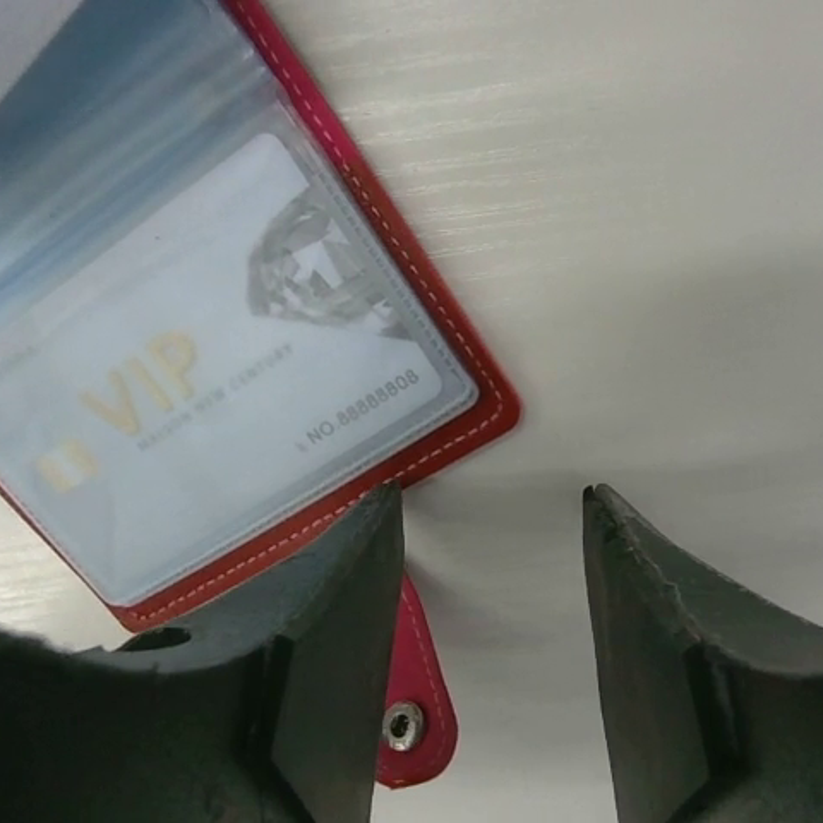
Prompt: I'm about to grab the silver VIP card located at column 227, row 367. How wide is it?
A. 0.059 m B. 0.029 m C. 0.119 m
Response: A

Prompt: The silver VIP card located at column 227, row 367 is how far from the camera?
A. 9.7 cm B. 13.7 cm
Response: B

